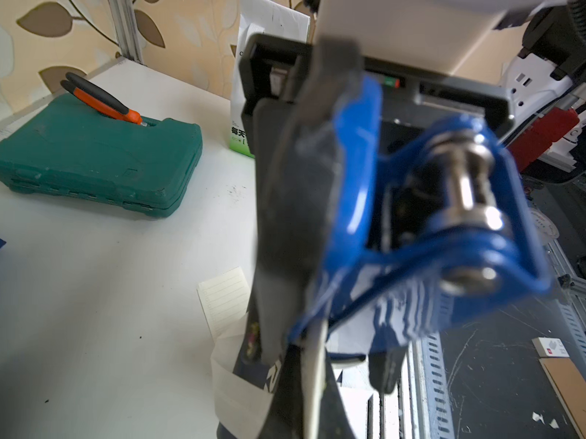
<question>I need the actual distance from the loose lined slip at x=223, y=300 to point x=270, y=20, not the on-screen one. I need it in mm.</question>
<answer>Roughly 423mm.</answer>
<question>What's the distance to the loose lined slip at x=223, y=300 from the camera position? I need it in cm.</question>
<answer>Roughly 37.3cm.</answer>
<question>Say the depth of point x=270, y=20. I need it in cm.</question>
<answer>Roughly 40.1cm.</answer>
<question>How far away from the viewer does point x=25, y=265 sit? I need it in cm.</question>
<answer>Roughly 34.2cm.</answer>
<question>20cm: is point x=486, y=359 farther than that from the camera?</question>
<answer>Yes.</answer>
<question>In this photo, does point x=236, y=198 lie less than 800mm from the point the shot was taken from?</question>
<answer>Yes.</answer>
